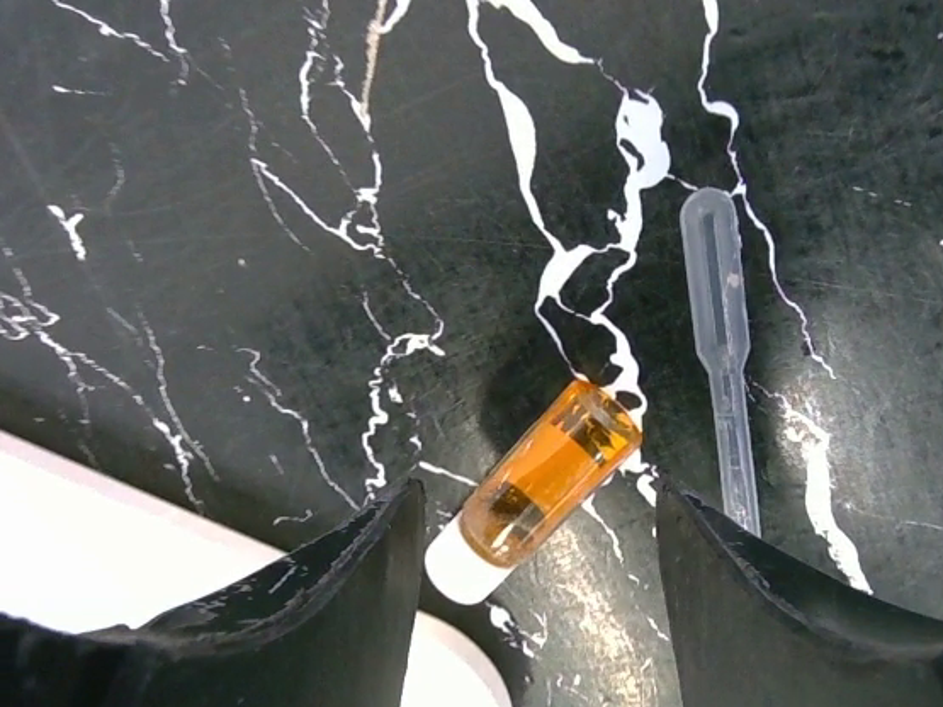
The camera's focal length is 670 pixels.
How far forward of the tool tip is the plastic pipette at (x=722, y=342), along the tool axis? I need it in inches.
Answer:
Along the gripper's pointing direction, the plastic pipette at (x=722, y=342) lies ahead of the fingertips by 1.3 inches.
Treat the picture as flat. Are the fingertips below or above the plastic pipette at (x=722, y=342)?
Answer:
In the picture, the fingertips are below the plastic pipette at (x=722, y=342).
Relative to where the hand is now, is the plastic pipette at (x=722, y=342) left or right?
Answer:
To grasp the plastic pipette at (x=722, y=342), the jaws have to slide right.
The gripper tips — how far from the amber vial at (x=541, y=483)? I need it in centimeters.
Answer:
The straight-line distance between the gripper tips and the amber vial at (x=541, y=483) is 1.4 centimeters.
